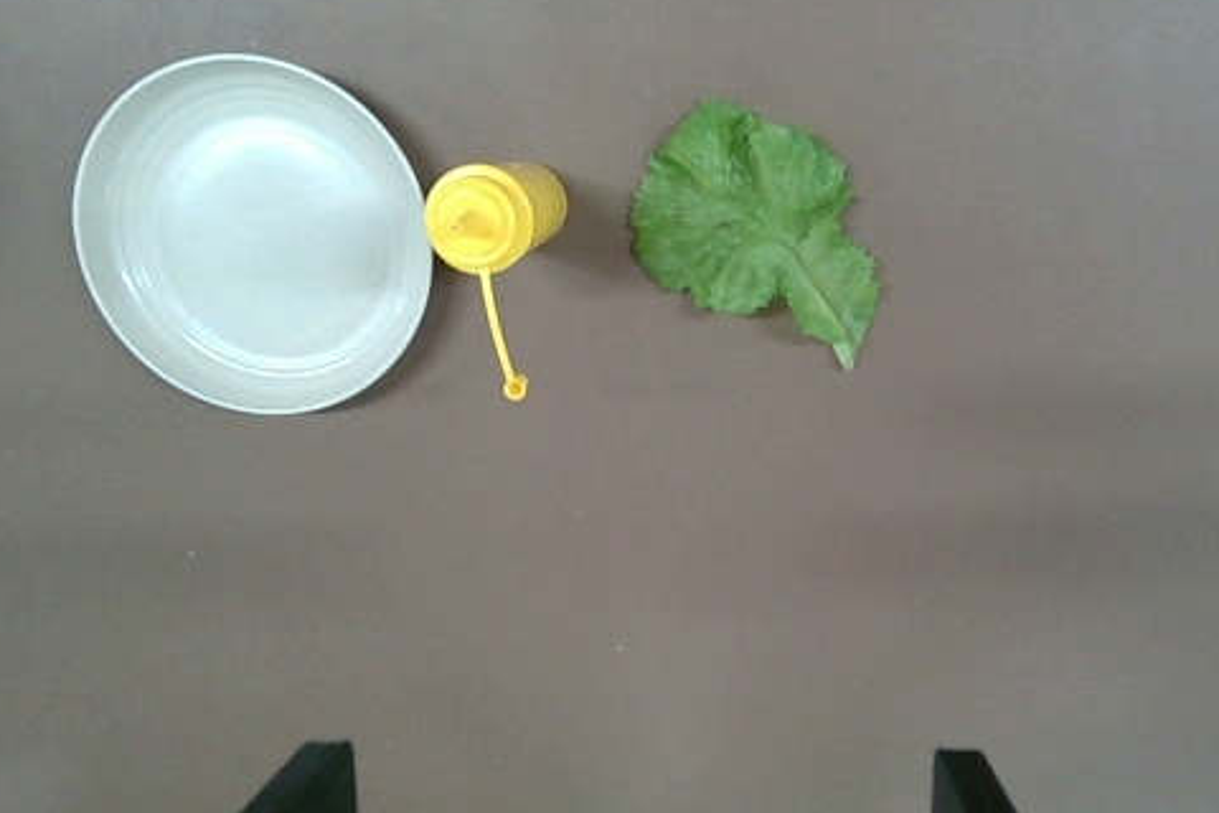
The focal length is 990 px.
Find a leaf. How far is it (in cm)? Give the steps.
Pixel: (742, 194)
Endpoints: (646, 174), (875, 270)
Size in the image = √((875 − 646)² + (270 − 174)²) = 248 px
Physical size ≈ 14.2 cm
Distance from the camera = focal length × physical size / size in the image = 990 × 14.2 / 248 = 56.7 cm
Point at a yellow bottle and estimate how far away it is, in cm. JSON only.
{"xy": [488, 212], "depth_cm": 41.5}
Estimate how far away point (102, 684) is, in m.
0.640
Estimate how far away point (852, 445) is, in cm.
60.4
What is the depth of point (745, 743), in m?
0.659
